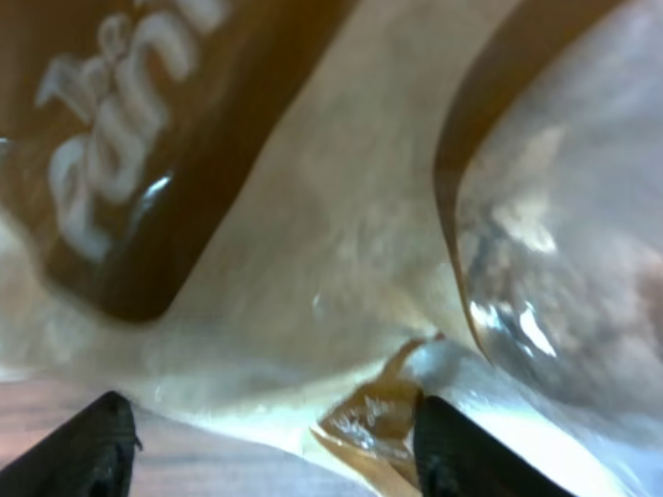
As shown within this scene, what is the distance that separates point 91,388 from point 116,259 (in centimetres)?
2.9

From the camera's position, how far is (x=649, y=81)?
0.082m

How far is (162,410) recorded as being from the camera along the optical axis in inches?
3.86

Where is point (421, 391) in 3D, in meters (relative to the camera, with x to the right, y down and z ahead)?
(0.018, 0.029, 0.100)

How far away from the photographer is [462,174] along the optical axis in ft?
0.293

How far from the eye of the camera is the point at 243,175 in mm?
87

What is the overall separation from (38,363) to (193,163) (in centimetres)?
5.2

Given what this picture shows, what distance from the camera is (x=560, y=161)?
8.8 centimetres

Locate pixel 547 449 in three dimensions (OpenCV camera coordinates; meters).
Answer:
(0.046, 0.043, 0.109)

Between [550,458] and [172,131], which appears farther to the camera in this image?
[550,458]

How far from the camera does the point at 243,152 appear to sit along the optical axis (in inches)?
3.35

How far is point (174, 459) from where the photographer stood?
0.104 metres

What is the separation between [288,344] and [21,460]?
0.048 m

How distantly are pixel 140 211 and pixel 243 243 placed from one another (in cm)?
2.0

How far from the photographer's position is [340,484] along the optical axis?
110mm

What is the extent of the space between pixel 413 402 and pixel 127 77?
84mm

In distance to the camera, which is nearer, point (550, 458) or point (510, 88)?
point (510, 88)

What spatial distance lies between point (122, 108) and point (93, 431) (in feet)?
0.180

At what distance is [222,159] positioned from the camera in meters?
0.085

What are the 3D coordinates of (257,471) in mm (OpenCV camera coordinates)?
(-17, 51, 108)

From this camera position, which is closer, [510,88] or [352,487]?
[510,88]
